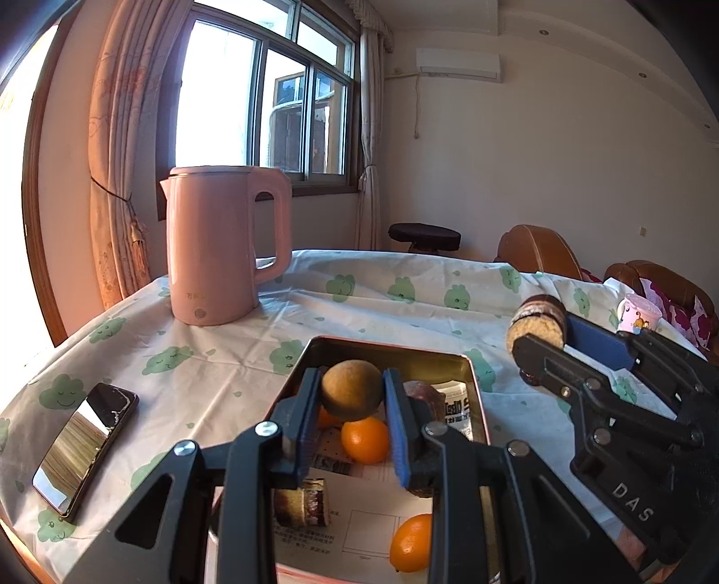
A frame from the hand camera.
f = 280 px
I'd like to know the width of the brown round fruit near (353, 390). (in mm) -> approx. 25 mm
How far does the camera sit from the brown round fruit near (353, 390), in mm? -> approx. 103 mm
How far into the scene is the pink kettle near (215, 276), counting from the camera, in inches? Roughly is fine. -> approx. 13 in
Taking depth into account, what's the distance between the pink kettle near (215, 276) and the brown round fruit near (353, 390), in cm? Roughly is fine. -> approx. 30 cm
